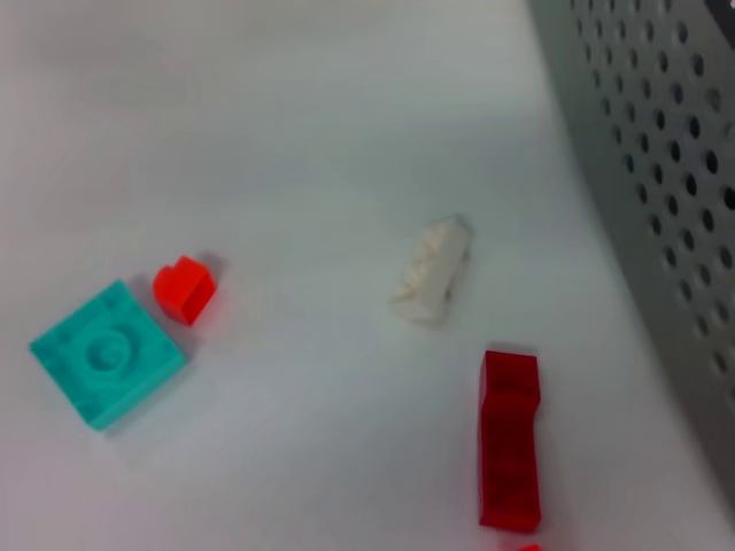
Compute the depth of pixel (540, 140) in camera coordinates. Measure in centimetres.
Its depth is about 24.8cm.
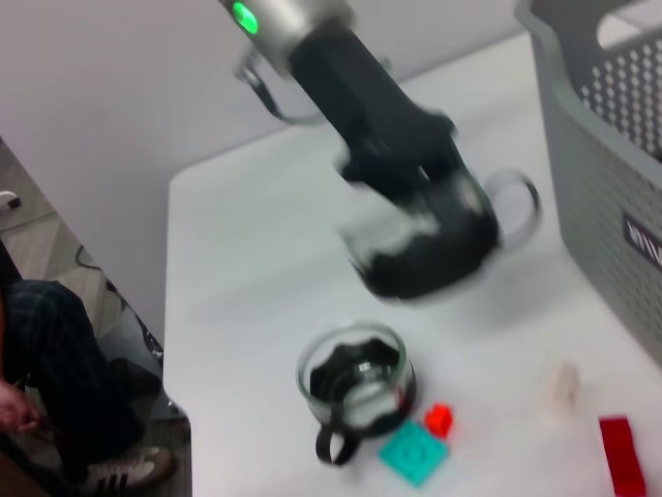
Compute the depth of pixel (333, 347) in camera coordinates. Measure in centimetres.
Its depth is about 43.9cm.
